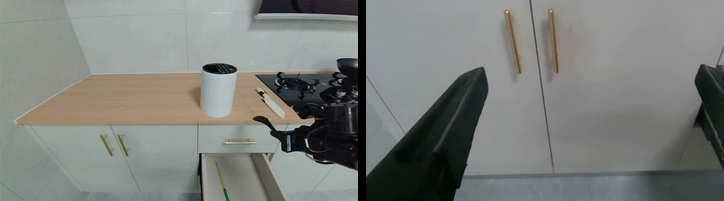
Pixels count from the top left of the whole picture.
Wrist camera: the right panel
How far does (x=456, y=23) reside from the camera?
0.54m

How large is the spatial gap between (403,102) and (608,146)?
0.55 metres

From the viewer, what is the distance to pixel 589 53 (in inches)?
22.59

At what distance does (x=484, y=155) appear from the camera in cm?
85.4

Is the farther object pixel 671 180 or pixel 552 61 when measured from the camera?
pixel 671 180

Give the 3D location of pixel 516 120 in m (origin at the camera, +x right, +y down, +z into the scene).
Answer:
(-0.072, 0.051, 0.735)

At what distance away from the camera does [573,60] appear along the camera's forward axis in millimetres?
588

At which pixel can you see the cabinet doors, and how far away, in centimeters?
(543, 59), 59.2 centimeters

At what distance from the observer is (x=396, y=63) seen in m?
0.62

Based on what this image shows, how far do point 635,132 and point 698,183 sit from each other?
39.7 cm

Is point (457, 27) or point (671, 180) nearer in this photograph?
point (457, 27)

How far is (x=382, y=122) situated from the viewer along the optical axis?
2.433 feet

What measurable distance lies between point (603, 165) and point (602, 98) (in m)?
0.30

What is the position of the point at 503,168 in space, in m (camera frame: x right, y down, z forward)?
(-0.128, 0.213, 0.900)

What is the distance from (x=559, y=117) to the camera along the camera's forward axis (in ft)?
2.37

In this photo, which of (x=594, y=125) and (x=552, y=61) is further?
(x=594, y=125)

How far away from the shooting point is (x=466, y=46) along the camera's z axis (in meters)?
0.58

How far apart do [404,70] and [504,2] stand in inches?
11.39
